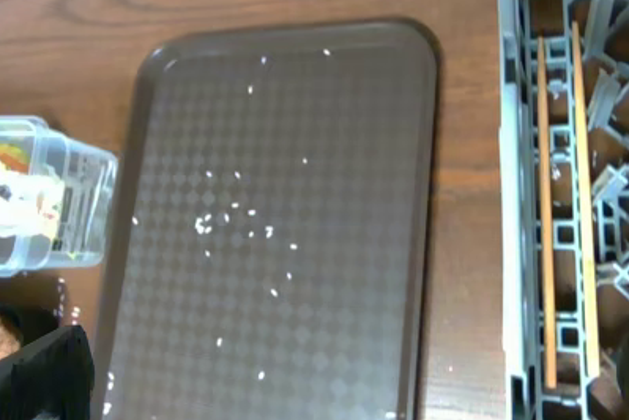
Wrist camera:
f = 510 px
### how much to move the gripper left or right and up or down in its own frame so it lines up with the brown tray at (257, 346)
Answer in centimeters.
8.5 left / 22.8 down

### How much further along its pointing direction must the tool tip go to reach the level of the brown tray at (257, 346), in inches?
9.9

